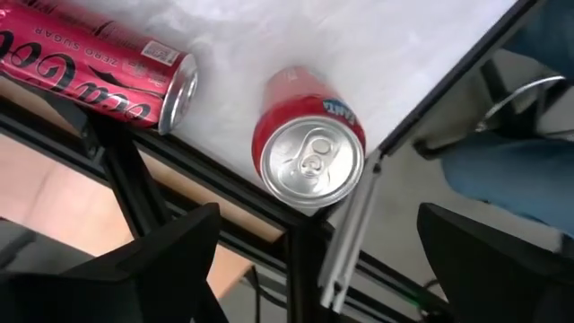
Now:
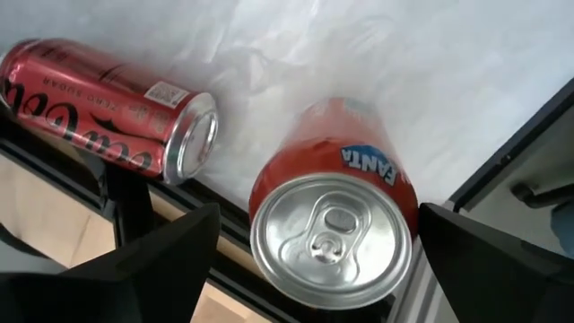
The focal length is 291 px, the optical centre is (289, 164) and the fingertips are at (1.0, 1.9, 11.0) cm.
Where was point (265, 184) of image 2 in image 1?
[269, 125]
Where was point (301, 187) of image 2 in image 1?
[296, 125]
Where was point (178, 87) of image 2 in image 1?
[169, 47]
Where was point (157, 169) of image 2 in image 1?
[153, 119]
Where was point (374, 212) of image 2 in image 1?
[342, 140]
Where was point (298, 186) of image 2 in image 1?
[294, 125]
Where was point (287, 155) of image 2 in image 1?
[285, 104]
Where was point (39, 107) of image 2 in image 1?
[31, 56]
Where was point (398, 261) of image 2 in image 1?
[352, 172]
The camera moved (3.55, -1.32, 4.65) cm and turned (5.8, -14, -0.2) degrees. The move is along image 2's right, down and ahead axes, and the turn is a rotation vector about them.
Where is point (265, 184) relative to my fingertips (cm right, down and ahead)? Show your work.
Match in image 1: (269, 125)
Lens distortion: small
Corrected for the turn = (269, 125) rotated by (-5.8, 14, 0.2) degrees = (341, 155)
Shift in x = 341 - 265 = 76 px
Pixels from centre = 341 - 289 = 52 px
Depth = (focal length × move right - pixels from centre × move ahead) / shift = (291 × 3.55 - 52 × 4.65) / 76 = (1033.05 - 241.8) / 76 = 791.25 / 76 = 10.4 cm
Right of the camera = (x - centre x) × depth / focal length = (265 - 289) × 10.4 / 291 = -0.9 cm
Down from the camera = (y - centre y) × depth / focal length = (184 - 164) × 10.4 / 291 = 0.7 cm
Offset = (right, down, depth) - fingertips = (-0.9, 0.7, 10.4) - (1.0, 1.9, 11.0) = (-1.9, -1.2, -0.6) cm
Would the fingertips close on that exact spot? maybe
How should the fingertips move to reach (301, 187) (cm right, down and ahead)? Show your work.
Match in image 1: (296, 125)
Lens distortion: small
Corrected for the turn = (296, 125) rotated by (-5.8, 14, 0.2) degrees = (369, 154)
Shift in x = 369 - 301 = 68 px
Pixels from centre = 369 - 289 = 80 px
Depth = (focal length × move right - pixels from centre × move ahead) / shift = (291 × 3.55 - 80 × 4.65) / 68 = (1033.05 - 372) / 68 = 661.05 / 68 = 9.7 cm
Right of the camera = (x - centre x) × depth / focal length = (301 - 289) × 9.7 / 291 = 0.4 cm
Down from the camera = (y - centre y) × depth / focal length = (187 - 164) × 9.7 / 291 = 0.8 cm
Offset = (right, down, depth) - fingertips = (0.4, 0.8, 9.7) - (1.0, 1.9, 11.0) = (-0.6, -1.1, -1.3) cm
Would the fingertips close on that exact spot? maybe
